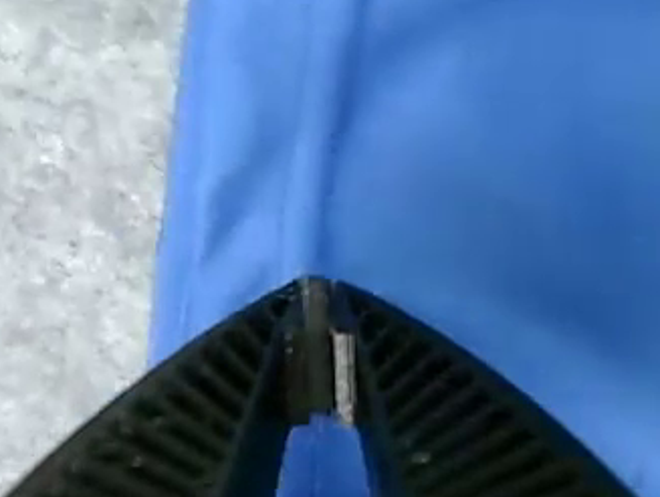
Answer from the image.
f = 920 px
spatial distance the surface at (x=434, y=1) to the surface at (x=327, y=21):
1.4 cm
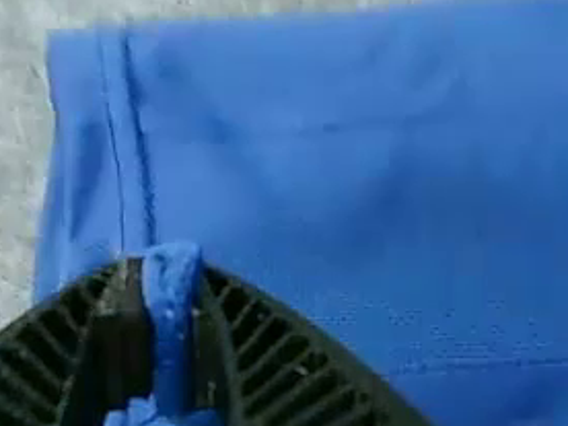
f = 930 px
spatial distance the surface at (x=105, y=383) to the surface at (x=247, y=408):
2.5 cm
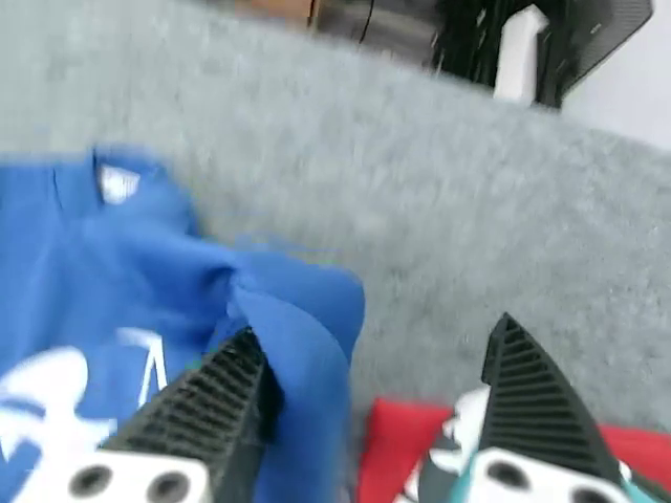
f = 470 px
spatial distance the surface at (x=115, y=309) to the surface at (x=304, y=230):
9.9 cm
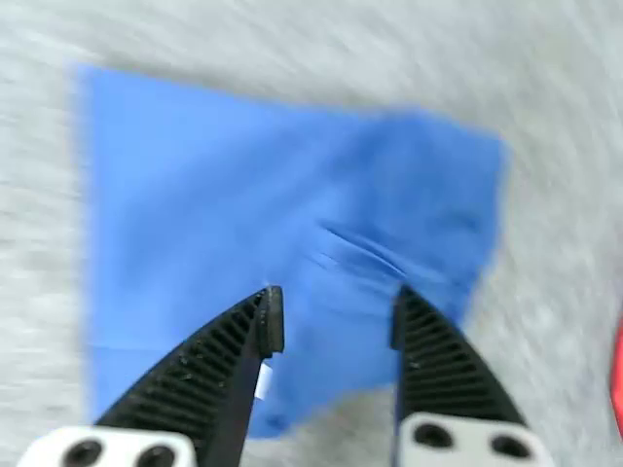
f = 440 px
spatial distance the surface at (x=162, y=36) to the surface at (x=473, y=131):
14.5 cm
